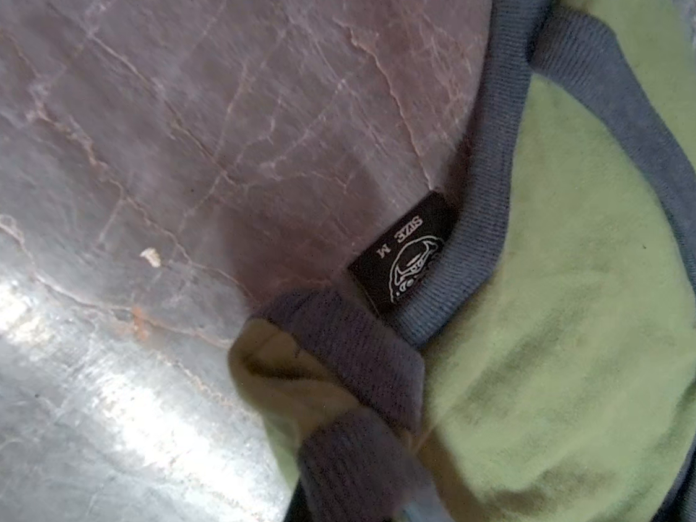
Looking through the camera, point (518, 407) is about 162 millimeters away.
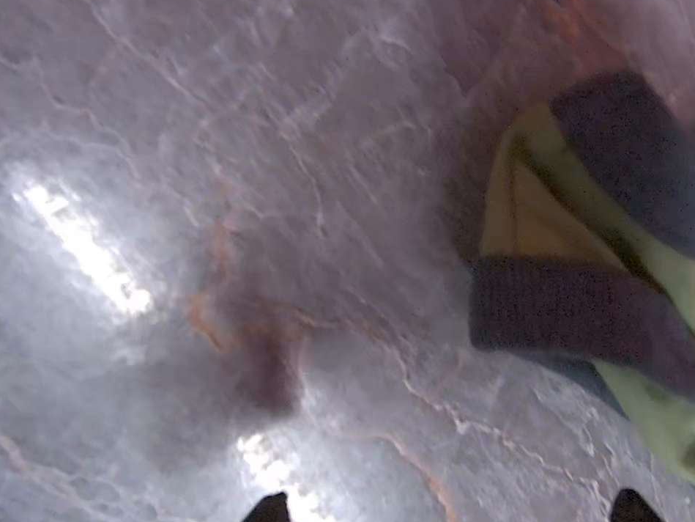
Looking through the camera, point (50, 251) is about 108 millimeters away.
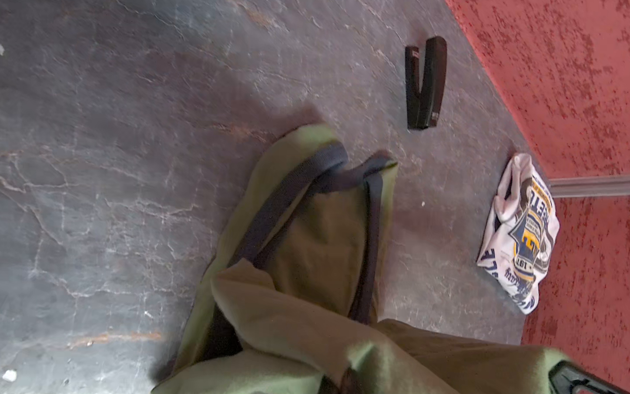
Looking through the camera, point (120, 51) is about 229 millimeters away.
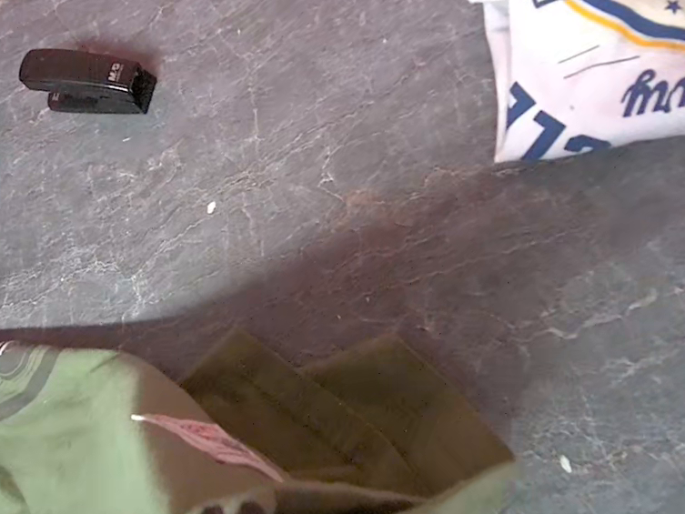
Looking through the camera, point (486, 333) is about 329 millimeters away.
